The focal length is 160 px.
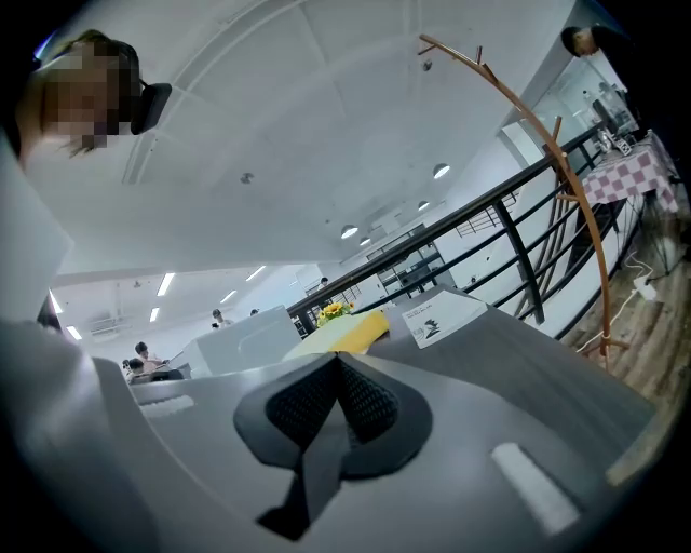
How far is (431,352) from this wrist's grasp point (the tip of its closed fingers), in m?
0.300

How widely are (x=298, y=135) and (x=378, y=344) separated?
314.2cm

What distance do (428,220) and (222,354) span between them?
22.768 feet

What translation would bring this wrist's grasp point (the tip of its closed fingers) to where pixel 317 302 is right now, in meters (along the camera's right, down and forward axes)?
(-0.141, 0.135, 0.919)

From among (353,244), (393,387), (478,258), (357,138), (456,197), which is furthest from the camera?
(353,244)

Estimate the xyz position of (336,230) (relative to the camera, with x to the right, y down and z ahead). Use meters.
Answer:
(-0.161, -1.451, 5.402)

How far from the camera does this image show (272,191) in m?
2.998

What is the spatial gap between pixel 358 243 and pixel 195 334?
6696 mm

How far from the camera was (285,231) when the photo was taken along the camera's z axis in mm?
3957

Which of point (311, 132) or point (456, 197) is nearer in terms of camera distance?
point (311, 132)

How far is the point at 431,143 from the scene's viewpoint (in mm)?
3075

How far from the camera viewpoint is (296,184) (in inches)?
122.61

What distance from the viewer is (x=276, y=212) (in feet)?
11.665

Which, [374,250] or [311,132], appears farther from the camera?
[374,250]

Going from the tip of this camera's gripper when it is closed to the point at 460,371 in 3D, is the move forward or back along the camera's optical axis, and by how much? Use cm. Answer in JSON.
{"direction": "forward", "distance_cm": 10.0}

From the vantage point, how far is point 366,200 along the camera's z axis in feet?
15.119

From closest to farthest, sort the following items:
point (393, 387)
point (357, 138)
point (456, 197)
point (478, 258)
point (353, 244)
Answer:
1. point (393, 387)
2. point (357, 138)
3. point (478, 258)
4. point (456, 197)
5. point (353, 244)

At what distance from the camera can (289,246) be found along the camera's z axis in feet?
13.063

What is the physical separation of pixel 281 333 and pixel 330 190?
394.7cm

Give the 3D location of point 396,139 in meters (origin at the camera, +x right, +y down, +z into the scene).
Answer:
(1.225, -2.942, 2.899)

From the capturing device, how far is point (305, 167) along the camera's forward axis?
9.321ft

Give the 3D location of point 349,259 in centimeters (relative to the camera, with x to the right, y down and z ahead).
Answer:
(35.6, -60.1, 707.2)

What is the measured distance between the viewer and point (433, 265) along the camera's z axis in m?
6.127

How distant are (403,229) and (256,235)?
17.913ft

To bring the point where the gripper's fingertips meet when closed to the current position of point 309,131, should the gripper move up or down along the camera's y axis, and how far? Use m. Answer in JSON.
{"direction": "up", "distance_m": 2.429}

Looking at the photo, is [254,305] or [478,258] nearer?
[478,258]

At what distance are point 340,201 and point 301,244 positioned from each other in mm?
1618
